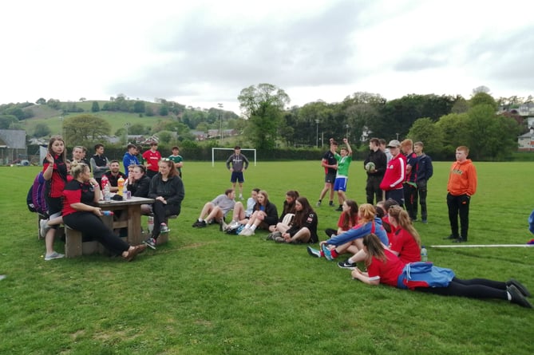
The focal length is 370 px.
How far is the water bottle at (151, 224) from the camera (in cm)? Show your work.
Opposite edges: (151, 216), (151, 233)
Real span ≈ 35.7 cm
Apparent span = 233 - 216 = 17 px
Depth = focal length × real span / apparent span = 370 × 35.7 / 17 = 777.0 cm
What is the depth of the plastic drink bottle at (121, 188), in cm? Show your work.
Opposite edges: (122, 176), (119, 195)
Real span ≈ 35.8 cm
Apparent span = √((122 - 119)² + (195 - 176)²) = 19 px
Depth = focal length × real span / apparent span = 370 × 35.8 / 19 = 697.2 cm
